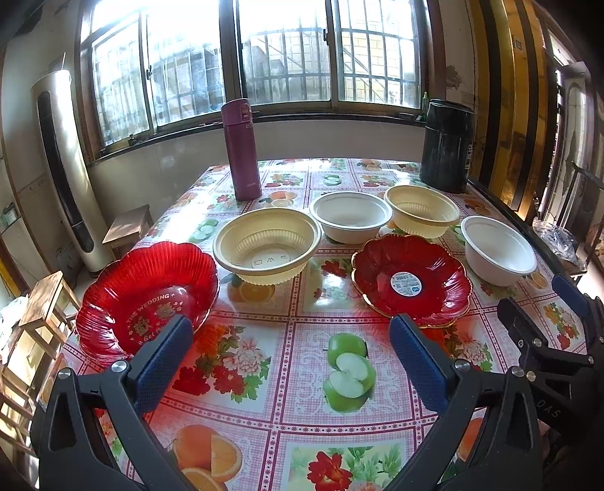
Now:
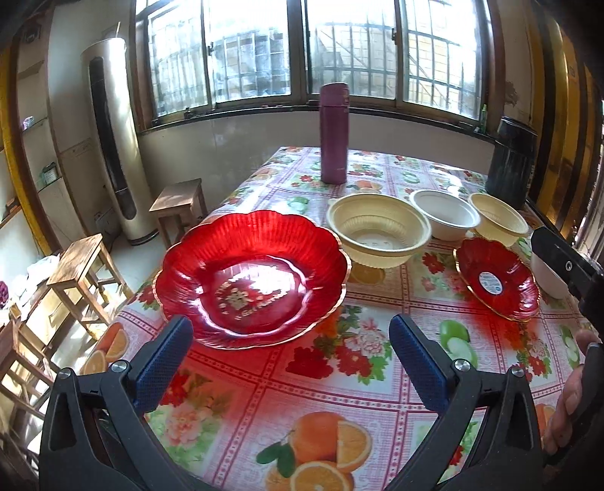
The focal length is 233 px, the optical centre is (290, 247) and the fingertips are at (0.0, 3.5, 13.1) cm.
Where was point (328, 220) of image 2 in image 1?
[214, 243]
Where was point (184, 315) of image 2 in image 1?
[96, 343]
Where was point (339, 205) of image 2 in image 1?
[232, 225]
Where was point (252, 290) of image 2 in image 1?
[153, 317]
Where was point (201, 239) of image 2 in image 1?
[113, 275]
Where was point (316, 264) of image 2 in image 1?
[201, 288]
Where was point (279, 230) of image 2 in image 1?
[175, 259]
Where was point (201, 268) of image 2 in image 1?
[115, 301]
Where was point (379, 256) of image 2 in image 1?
[258, 275]
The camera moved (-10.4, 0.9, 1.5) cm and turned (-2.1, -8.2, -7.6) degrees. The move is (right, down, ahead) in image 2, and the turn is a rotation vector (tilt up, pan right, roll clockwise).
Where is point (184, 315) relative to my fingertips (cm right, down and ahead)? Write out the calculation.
In image 1: (96, 343)
Lens distortion: too large to triangulate
Estimated depth ≈ 20.8 cm
Right of the camera ≈ -10.5 cm
Down from the camera ≈ 6.7 cm
From the fingertips = (right, down, depth) - fingertips = (-10.5, 6.7, 20.8) - (0.0, 3.5, 13.1) = (-10.5, 3.2, 7.7) cm
Between the fingers? no
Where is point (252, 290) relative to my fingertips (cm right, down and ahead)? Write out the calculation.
In image 1: (153, 317)
Lens distortion: too large to triangulate
Estimated depth ≈ 26.0 cm
Right of the camera = (x - centre x) * depth / focal length = (252 - 290) * 26.0 / 233 = -4.2 cm
Down from the camera = (y - centre y) * depth / focal length = (290 - 247) * 26.0 / 233 = 4.8 cm
From the fingertips = (right, down, depth) - fingertips = (-4.2, 4.8, 26.0) - (0.0, 3.5, 13.1) = (-4.2, 1.3, 12.9) cm
Between the fingers? no
